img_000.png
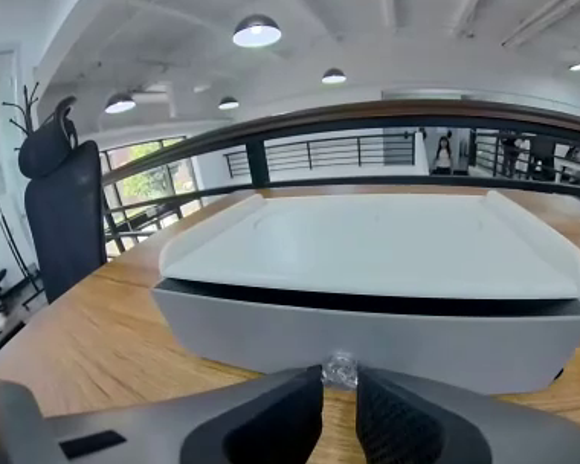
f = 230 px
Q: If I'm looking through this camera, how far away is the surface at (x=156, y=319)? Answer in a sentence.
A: I'd estimate 8.6 inches.
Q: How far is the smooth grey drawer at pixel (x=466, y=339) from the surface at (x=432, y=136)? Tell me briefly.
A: ~263.9 inches
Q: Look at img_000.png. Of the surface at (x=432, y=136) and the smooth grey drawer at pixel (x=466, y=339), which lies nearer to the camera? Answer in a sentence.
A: I'd say the smooth grey drawer at pixel (x=466, y=339).
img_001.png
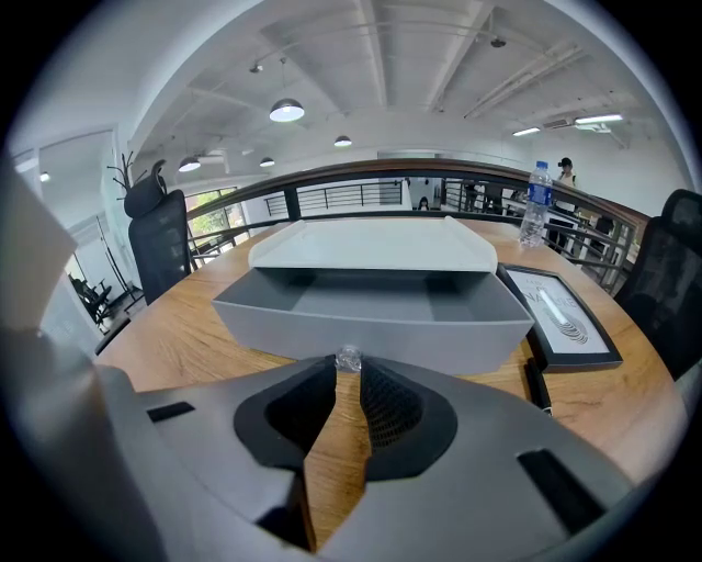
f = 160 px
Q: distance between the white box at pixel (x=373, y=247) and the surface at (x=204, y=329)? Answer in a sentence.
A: That's roughly 9.5 inches.
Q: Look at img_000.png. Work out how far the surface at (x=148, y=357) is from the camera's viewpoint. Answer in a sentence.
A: Its depth is about 6.8 inches.
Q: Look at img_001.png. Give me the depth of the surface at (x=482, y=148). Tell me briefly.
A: About 155.6 inches from the camera.
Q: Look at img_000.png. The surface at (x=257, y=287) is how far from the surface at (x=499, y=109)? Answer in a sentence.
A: I get 30.8 inches.
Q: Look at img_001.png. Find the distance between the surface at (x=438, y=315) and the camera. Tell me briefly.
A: Approximately 6.0 inches.
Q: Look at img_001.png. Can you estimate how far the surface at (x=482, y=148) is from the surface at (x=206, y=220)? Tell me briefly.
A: Around 397.6 inches.
